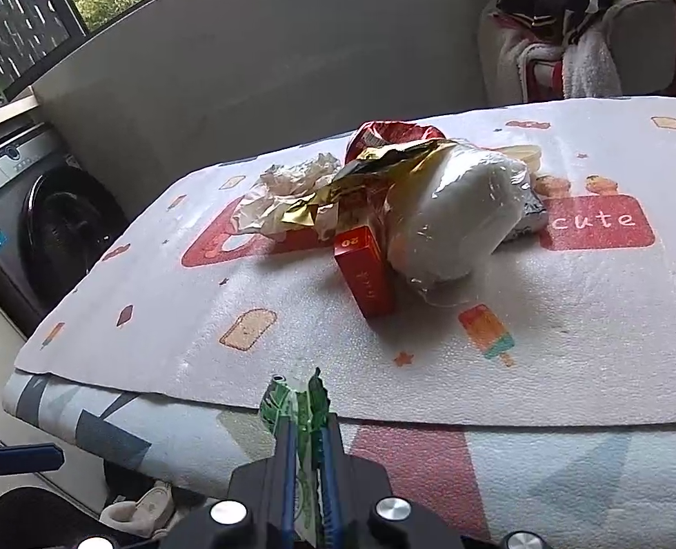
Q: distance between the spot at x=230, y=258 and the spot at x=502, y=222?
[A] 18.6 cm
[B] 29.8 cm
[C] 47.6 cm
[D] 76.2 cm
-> [B]
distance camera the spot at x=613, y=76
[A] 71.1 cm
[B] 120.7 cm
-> [A]
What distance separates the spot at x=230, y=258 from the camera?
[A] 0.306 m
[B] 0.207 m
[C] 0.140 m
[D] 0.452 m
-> [D]
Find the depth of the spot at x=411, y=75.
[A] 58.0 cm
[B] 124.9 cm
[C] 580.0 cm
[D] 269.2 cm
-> [B]
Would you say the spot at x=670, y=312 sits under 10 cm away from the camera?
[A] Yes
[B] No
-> [B]
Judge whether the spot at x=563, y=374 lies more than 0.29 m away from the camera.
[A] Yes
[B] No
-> [B]
